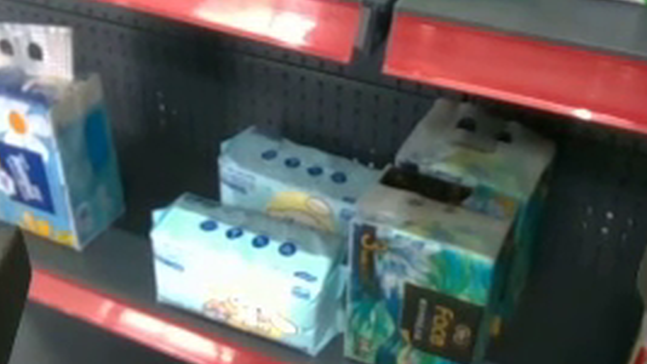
Q1. At what distance from the camera does the tissue packs at (260, 268) appear? (in inches)
A1. ~30.8 inches.

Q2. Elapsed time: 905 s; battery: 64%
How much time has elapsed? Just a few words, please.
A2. 905 s

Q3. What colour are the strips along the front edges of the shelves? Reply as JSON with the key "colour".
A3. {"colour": "red"}

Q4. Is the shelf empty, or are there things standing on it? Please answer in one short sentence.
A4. There are several packages standing on the shelf.

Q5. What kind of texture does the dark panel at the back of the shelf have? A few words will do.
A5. Rows of small holes

Q6. camera to the surface at (323, 100) distance pls
(in inches)
A6. ~37.2 inches.

